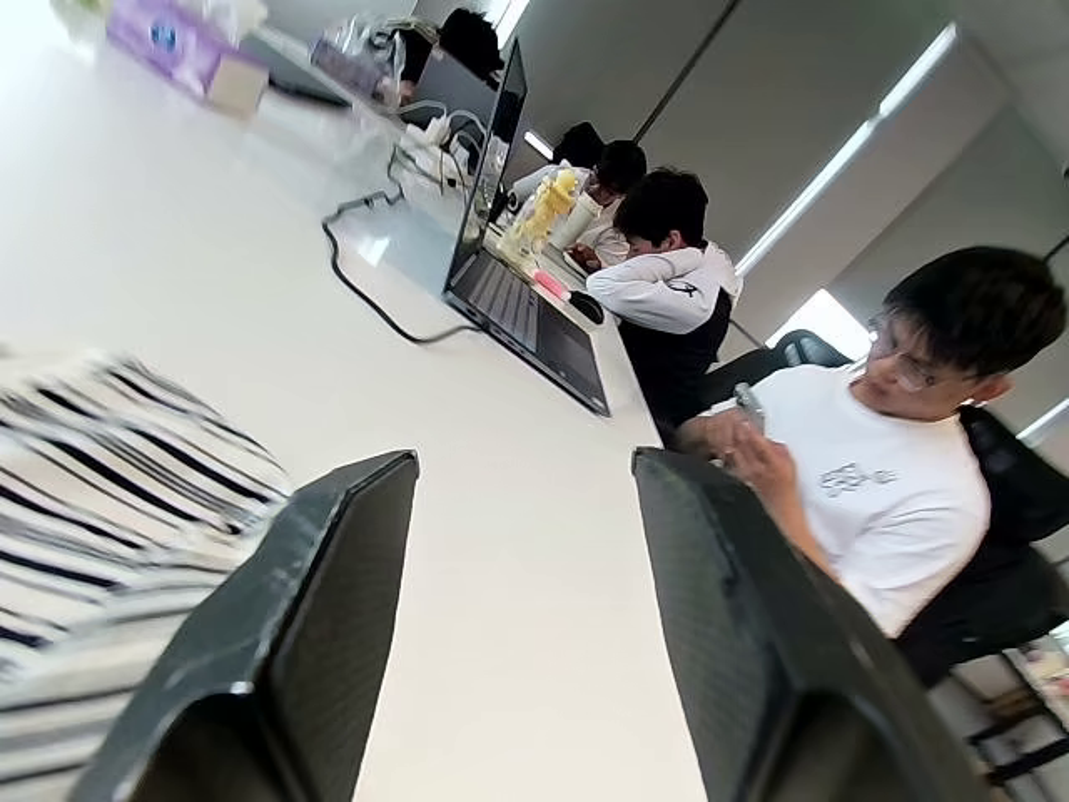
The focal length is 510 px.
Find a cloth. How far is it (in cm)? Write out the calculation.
Location: (892, 488)
Opposite edges: (836, 370), (939, 591)
Span in the image = sqrt((939 - 836)**2 + (591 - 370)**2) = 244 px
True span ~ 36.4 cm
Distance from the camera = focal length * true span / span in the image = 510 * 36.4 / 244 = 76.1 cm
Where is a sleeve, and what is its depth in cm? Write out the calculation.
Location: (904, 560)
Opposite edges: (882, 521), (947, 582)
Span in the image = sqrt((947 - 882)**2 + (582 - 521)**2) = 89 px
True span ~ 12.1 cm
Distance from the camera = focal length * true span / span in the image = 510 * 12.1 / 89 = 69.3 cm
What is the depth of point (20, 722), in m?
0.12
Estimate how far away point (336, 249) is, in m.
0.44
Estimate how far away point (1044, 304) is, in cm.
64.6
